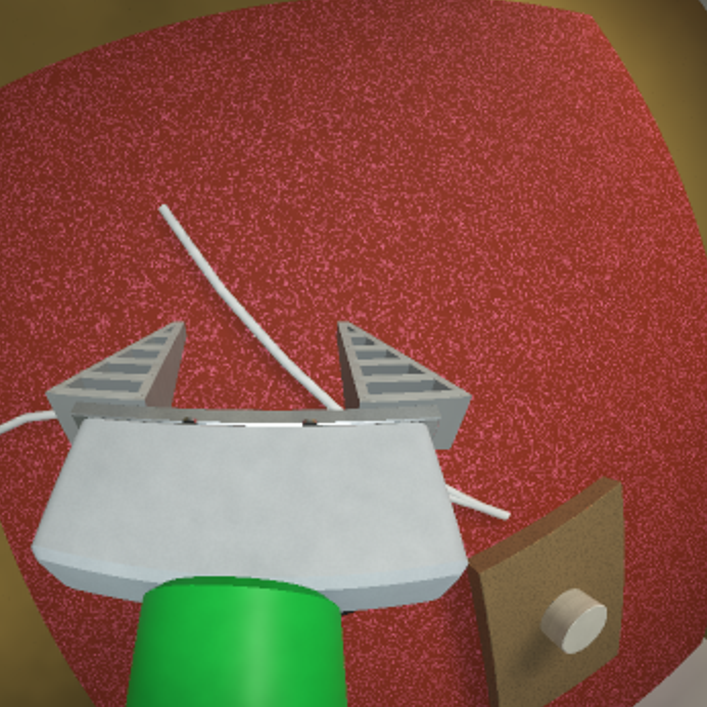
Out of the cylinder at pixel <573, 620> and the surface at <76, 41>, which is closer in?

The cylinder at pixel <573, 620>

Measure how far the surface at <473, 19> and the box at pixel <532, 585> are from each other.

531 millimetres

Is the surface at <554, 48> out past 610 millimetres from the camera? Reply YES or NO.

NO

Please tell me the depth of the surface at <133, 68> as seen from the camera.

244 millimetres

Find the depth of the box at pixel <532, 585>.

277 millimetres

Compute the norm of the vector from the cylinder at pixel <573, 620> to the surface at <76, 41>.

1734 millimetres

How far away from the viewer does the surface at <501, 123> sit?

309 millimetres

